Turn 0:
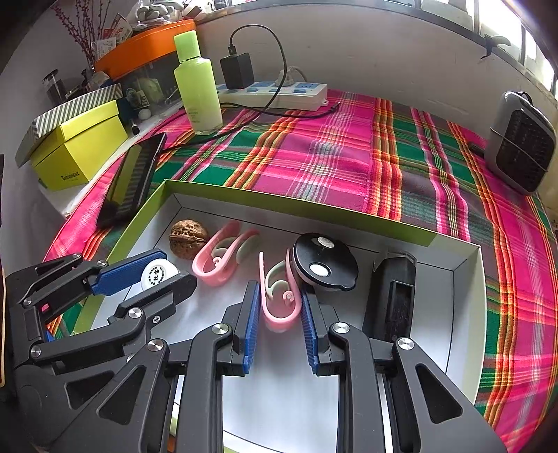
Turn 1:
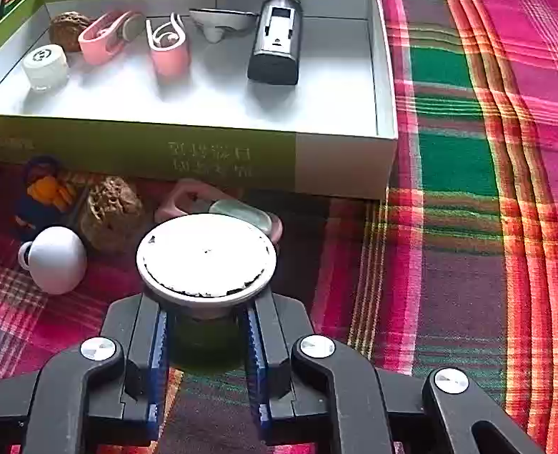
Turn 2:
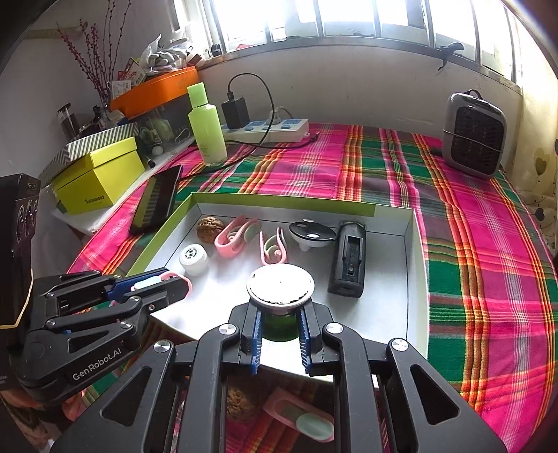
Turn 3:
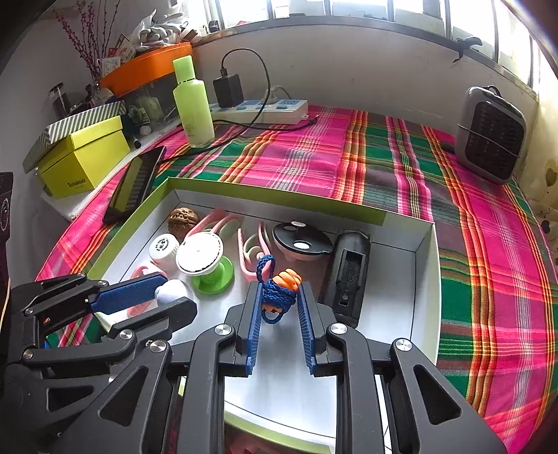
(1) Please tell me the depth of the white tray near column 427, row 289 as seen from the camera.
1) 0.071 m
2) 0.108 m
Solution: 2
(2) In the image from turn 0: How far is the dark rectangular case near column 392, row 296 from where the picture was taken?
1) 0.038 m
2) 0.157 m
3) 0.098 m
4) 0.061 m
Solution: 3
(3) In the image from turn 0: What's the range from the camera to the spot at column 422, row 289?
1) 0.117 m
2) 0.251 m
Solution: 1
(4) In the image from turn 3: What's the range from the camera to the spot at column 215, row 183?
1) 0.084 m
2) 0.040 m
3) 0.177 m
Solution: 3
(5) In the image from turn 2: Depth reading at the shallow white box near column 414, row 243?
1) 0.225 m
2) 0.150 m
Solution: 2
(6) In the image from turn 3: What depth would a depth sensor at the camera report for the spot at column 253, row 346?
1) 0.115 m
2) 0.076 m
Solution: 2
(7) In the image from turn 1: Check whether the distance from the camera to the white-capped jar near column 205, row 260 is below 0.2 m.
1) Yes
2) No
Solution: 1
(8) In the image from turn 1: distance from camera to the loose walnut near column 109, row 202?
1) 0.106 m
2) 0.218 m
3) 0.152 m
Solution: 3
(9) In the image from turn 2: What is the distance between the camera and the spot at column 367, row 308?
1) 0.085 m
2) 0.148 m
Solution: 2
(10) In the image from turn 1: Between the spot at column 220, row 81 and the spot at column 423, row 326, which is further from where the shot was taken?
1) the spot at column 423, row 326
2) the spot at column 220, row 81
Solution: 2
